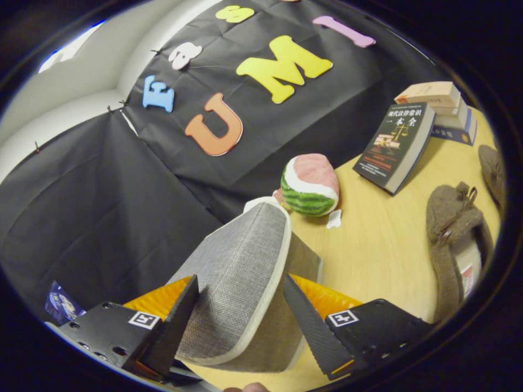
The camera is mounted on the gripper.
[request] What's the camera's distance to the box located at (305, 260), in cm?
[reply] Maybe 24.9 cm.
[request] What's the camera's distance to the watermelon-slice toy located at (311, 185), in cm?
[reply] Maybe 39.3 cm.
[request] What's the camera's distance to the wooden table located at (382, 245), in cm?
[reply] Maybe 22.8 cm.
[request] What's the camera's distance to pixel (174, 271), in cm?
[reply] Maybe 75.5 cm.
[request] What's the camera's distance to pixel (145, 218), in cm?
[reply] Maybe 78.1 cm.
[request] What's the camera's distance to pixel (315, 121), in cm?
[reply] Maybe 65.5 cm.
